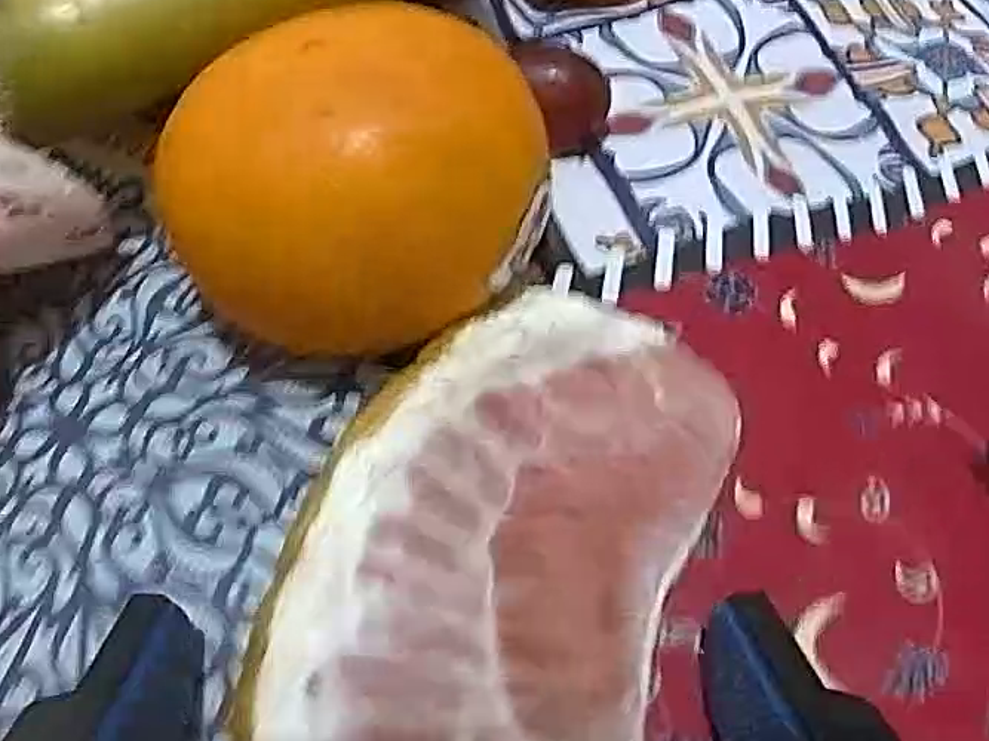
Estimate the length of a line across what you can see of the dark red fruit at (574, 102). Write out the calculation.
Physical span ≈ 2.2 cm
Opposite edges: (549, 44), (593, 146)
Apparent span = √((593 − 549)² + (146 − 44)²) = 111 px
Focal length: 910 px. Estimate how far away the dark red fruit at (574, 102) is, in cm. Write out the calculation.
Depth = focal length × physical span / apparent span = 910 × 2.2 / 111 = 18.0 cm
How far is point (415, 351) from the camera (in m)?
0.15
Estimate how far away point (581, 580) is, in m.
0.11
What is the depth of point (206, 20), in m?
0.14
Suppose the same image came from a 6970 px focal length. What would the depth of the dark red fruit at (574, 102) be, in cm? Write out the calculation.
Depth = focal length × physical span / apparent span = 6970 × 2.2 / 111 = 138.1 cm
